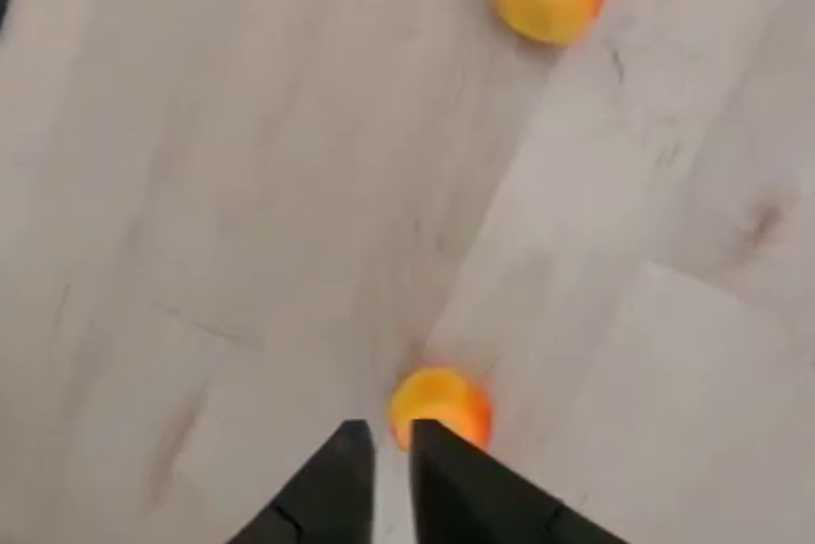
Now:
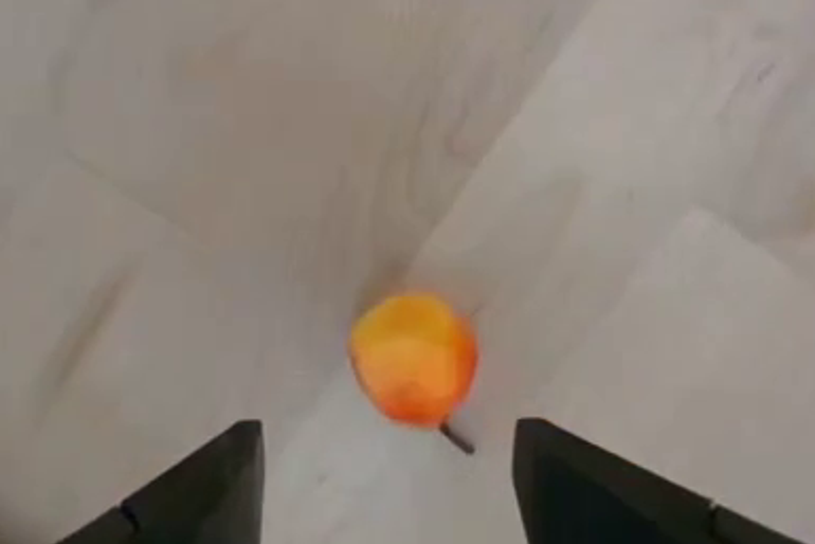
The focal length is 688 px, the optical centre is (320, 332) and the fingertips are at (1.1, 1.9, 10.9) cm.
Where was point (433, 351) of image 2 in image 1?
[454, 411]
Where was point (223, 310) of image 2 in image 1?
[283, 404]
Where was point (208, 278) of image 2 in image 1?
[268, 381]
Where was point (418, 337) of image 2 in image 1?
[440, 402]
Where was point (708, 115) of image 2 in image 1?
[637, 189]
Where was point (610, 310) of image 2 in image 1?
[596, 355]
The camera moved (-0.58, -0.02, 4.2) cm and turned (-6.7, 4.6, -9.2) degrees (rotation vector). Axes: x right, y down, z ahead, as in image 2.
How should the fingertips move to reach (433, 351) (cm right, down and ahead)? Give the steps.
Match in image 1: (454, 411)
Lens distortion: small
With the camera's turn undone = (454, 411) rotated by (6.7, -4.6, 9.2) degrees = (389, 346)
Shift in x = 389 − 433 = -44 px
Pixels from centre = 389 − 320 = 69 px
Depth = (focal length × move right − pixels from centre × move ahead) / shift = (688 × (-0.58) − 69 × 4.2) / (-44) = (-399.04 − 289.8) / (-44) = -688.84 / (-44) = 15.7 cm
Right of the camera = (x − centre x) × depth / focal length = (433 − 320) × 15.7 / 688 = 2.6 cm
Down from the camera = (y − centre y) × depth / focal length = (351 − 332) × 15.7 / 688 = 0.4 cm
Offset = (right, down, depth) − fingertips = (2.6, 0.4, 15.7) − (1.1, 1.9, 10.9) = (1.5, -1.5, 4.8) cm
Between the fingers? no
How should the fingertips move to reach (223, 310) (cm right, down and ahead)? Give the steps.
Match in image 1: (283, 404)
Lens distortion: small
With the camera's turn undone = (283, 404) rotated by (6.7, -4.6, 9.2) degrees = (223, 313)
Shift in y = 313 − 310 = 3 px, too small to triangulate
Estimated depth ≈ 18.4 cm
Right of the camera = (x − centre x) × depth / focal length = (223 − 320) × 18.4 / 688 = -2.6 cm
Down from the camera = (y − centre y) × depth / focal length = (310 − 332) × 18.4 / 688 = -0.6 cm
Offset = (right, down, depth) − fingertips = (-2.6, -0.6, 18.4) − (1.1, 1.9, 10.9) = (-3.7, -2.5, 7.5) cm
Between the fingers? no
